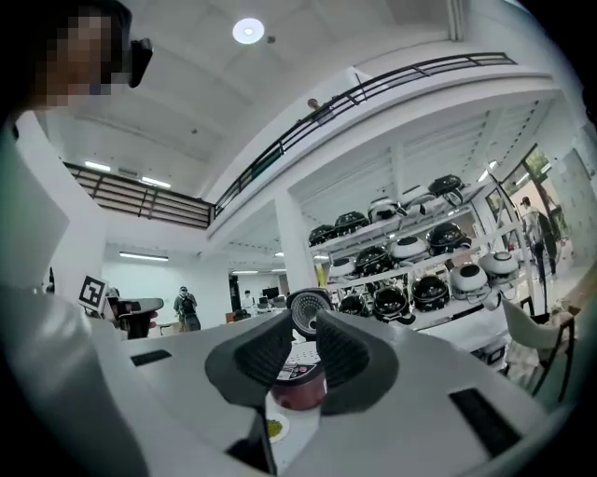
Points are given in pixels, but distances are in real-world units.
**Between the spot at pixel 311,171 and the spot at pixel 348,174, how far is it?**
2.7 feet

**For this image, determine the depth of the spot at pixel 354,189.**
7.9 feet

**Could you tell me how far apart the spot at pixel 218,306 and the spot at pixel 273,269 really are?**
9.5 feet

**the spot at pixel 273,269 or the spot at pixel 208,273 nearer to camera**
the spot at pixel 208,273

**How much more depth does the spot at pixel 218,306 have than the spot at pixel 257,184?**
6.5 feet

